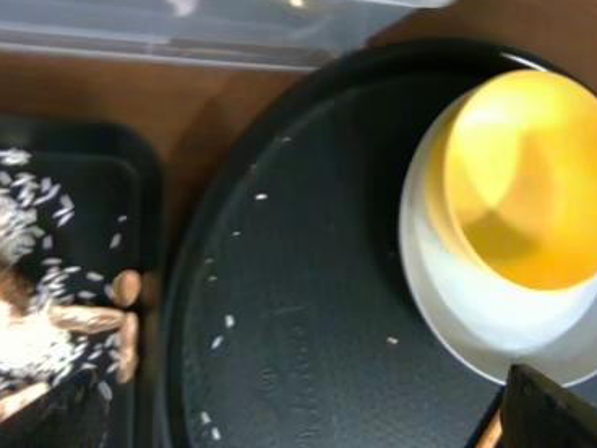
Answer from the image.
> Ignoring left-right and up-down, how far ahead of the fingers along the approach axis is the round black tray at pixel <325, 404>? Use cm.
14.7
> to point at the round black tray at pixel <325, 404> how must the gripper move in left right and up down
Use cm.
right 1.0; down 15.8
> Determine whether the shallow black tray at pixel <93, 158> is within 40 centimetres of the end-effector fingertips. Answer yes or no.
yes
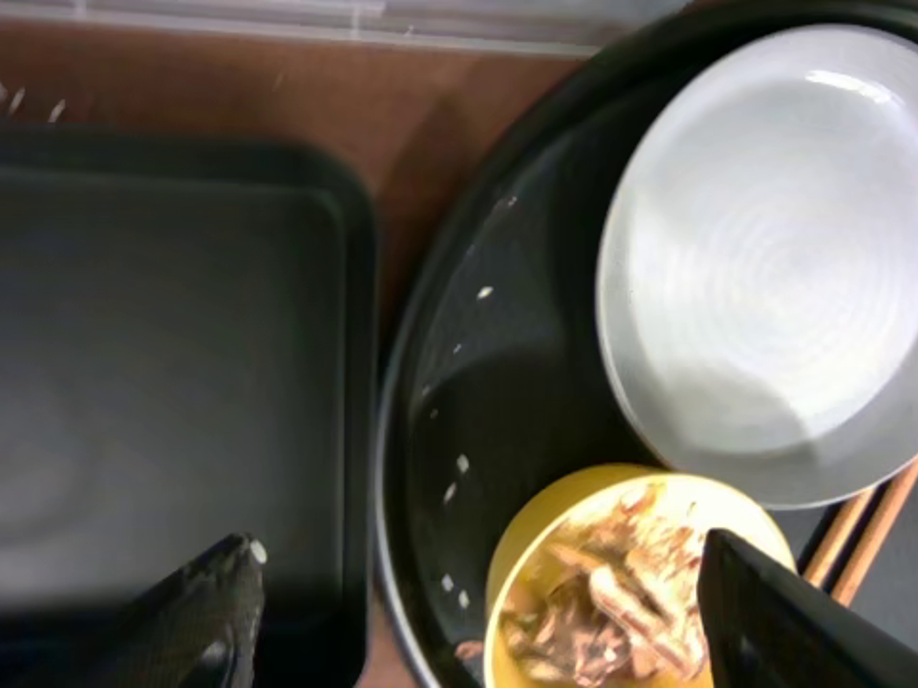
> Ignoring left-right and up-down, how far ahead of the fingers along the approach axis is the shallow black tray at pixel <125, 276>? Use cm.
13.2
